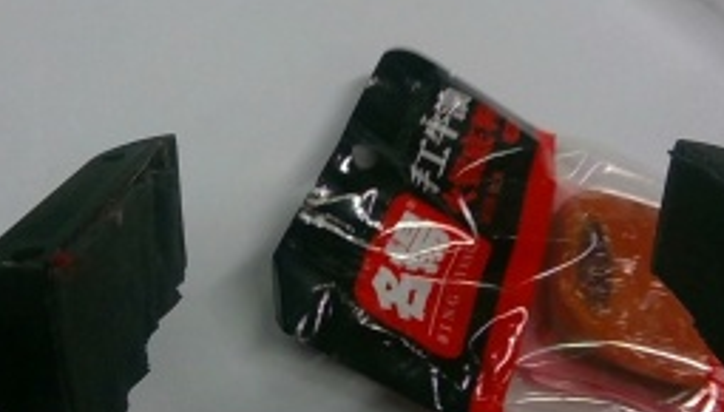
Estimate the distance from the camera to the spot at pixel x=455, y=21. Answer: about 25.8 centimetres
What is the distance between the spot at pixel x=455, y=21 and the spot at pixel x=262, y=32, measured point to point? Answer: about 8.3 centimetres
Estimate the camera's range to the spot at pixel x=225, y=146. Answer: about 20.0 centimetres
Estimate depth: the spot at pixel x=665, y=132. Answer: about 24.1 centimetres
Depth ordering question: the spot at pixel x=245, y=169 in front of the spot at pixel x=262, y=32 relative to the camera? Answer: yes
